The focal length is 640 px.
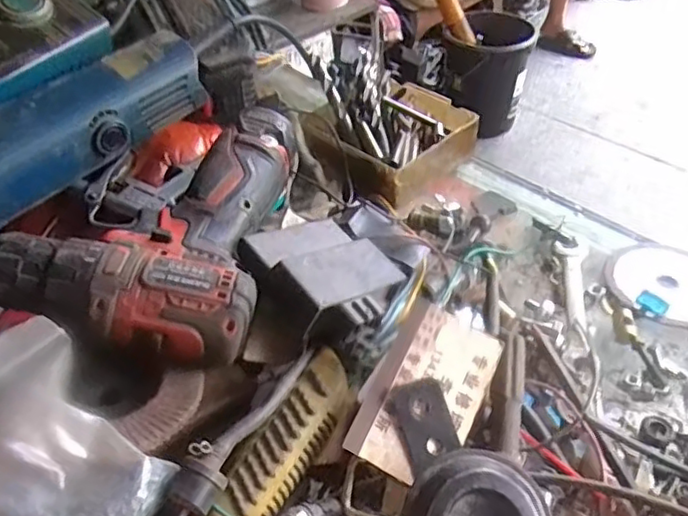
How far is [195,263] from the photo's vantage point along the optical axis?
1.128 ft

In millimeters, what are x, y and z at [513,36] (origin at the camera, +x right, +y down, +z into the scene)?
(619, -809, 2329)

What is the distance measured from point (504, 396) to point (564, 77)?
2570 millimetres

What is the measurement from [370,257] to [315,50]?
172.3 centimetres

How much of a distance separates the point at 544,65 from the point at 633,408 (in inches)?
104.12

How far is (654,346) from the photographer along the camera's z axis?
0.383 metres

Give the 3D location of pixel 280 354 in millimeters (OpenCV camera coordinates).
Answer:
(-35, 53, 351)

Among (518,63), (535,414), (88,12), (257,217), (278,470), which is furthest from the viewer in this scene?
(518,63)

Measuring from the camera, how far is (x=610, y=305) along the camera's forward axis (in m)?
0.410

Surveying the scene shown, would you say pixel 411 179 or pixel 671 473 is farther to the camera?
pixel 411 179

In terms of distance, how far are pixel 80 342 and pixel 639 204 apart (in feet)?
6.628

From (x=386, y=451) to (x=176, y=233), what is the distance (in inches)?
6.56

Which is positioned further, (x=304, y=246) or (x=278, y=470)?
(x=304, y=246)

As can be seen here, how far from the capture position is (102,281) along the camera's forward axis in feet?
1.046

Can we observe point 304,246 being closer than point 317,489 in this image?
No

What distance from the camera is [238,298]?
32.7 cm

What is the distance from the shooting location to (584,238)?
0.457 metres

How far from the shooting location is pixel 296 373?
1.104 ft

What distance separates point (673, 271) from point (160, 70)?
37.5cm

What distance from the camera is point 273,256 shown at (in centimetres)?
35.4

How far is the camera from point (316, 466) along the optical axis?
32.8 cm

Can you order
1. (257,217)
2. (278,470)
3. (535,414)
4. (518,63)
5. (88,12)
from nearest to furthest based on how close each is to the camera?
(278,470) < (535,414) < (257,217) < (88,12) < (518,63)

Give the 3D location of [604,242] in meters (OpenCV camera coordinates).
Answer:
(0.185, -0.011, 0.454)
